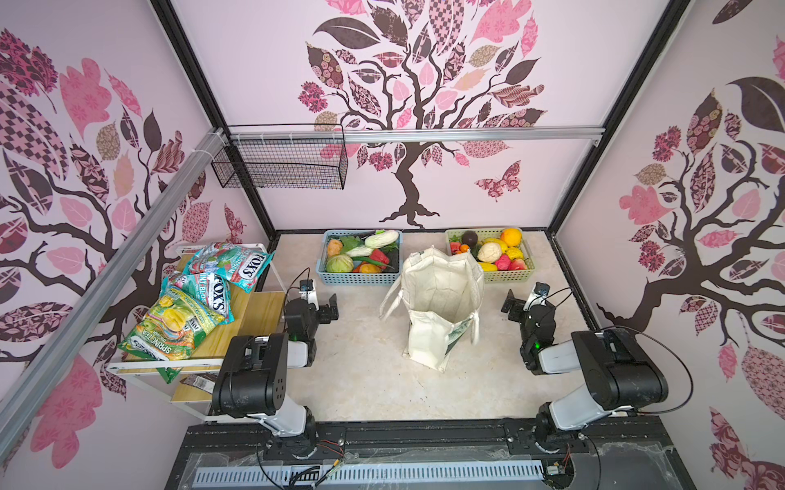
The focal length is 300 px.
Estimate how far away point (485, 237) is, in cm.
115.8
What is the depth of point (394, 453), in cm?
74.5
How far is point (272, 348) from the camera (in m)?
0.500
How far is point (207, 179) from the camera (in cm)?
85.4
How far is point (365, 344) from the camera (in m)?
0.940
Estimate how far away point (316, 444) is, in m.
0.742
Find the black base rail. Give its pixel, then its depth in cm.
(596, 454), 71.1 cm
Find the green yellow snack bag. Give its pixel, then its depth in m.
(178, 319), 0.550 m
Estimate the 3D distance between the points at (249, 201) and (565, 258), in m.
1.251
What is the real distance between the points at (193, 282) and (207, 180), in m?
0.405
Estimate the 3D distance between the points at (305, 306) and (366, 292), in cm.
32.3
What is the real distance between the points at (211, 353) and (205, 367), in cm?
2.6
